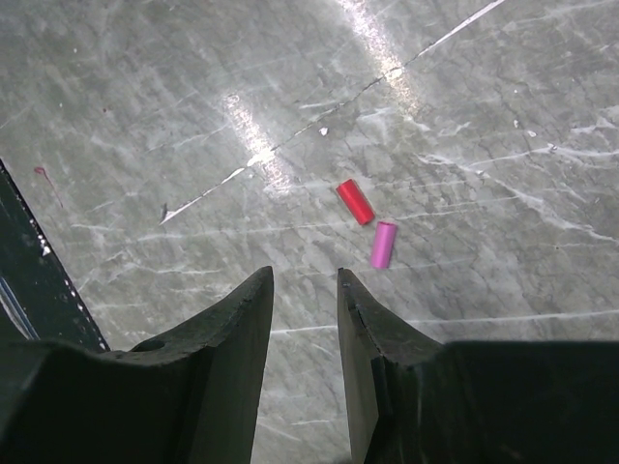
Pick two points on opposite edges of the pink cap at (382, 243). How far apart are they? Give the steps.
True span ≈ 3.2 cm
Opposite edges: (378, 267), (387, 222)
Apparent span = sqrt((387 - 378)^2 + (267 - 222)^2) = 46 px
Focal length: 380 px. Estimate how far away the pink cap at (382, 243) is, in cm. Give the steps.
Depth = focal length * true span / apparent span = 380 * 3.2 / 46 = 26.4 cm
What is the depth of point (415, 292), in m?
0.262
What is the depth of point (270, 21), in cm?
25.7
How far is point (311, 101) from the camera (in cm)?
25.9
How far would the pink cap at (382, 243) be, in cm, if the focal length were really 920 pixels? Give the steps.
Depth = focal length * true span / apparent span = 920 * 3.2 / 46 = 64.0 cm
